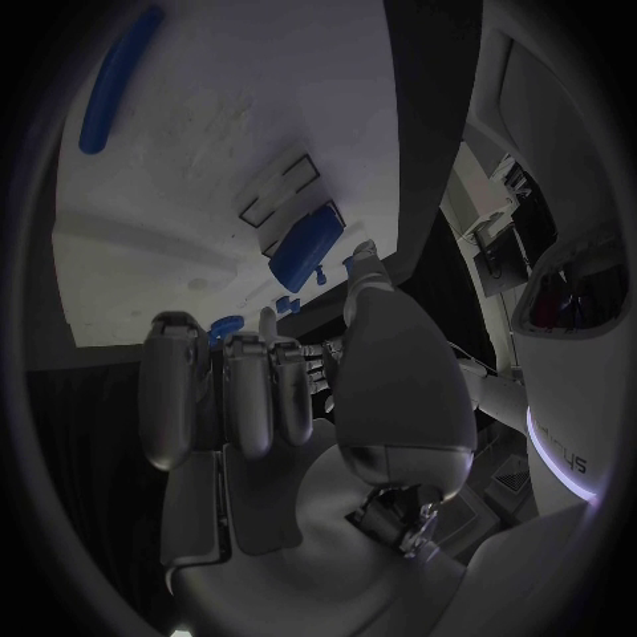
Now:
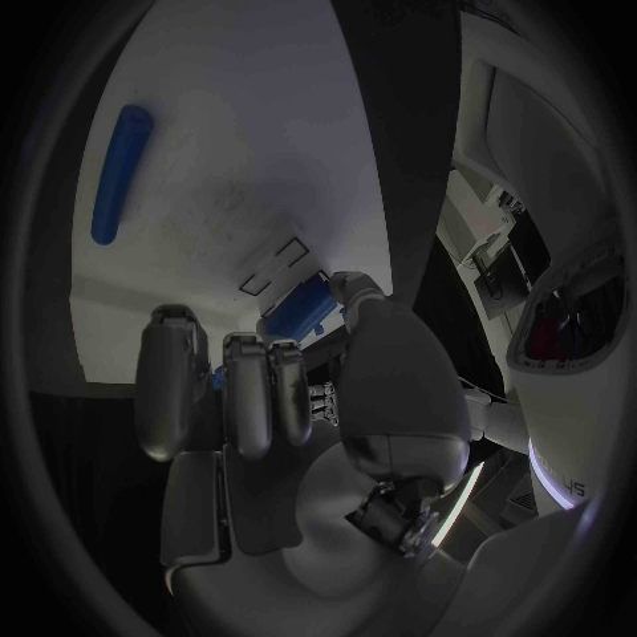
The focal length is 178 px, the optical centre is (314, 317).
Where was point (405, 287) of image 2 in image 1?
[409, 247]
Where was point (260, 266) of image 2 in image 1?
[265, 188]
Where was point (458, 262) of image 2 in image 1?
[459, 235]
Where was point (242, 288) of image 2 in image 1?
[242, 216]
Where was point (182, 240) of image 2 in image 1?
[178, 155]
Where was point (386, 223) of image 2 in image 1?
[399, 164]
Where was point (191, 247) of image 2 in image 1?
[188, 164]
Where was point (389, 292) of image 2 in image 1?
[393, 251]
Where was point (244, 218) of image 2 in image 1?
[250, 130]
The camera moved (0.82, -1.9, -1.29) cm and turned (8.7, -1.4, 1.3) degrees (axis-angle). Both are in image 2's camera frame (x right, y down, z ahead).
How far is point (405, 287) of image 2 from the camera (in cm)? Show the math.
In image 1: (409, 247)
Lens distortion: too large to triangulate
Depth ≈ 34.3 cm
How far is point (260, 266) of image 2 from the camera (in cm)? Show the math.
In image 1: (265, 188)
Lens distortion: too large to triangulate
Depth ≈ 11.9 cm
